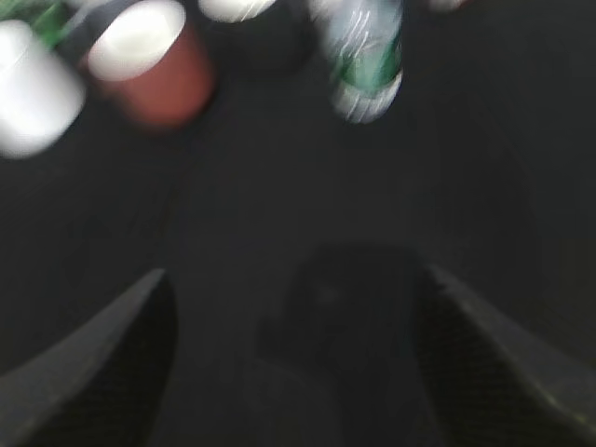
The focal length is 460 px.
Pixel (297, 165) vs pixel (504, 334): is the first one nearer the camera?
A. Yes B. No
B.
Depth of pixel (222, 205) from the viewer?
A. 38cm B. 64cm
A.
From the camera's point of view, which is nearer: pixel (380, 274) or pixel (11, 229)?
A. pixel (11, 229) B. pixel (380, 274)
B.
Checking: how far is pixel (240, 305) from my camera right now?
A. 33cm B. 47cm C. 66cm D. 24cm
A.
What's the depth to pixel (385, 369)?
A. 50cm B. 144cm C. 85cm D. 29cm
D.
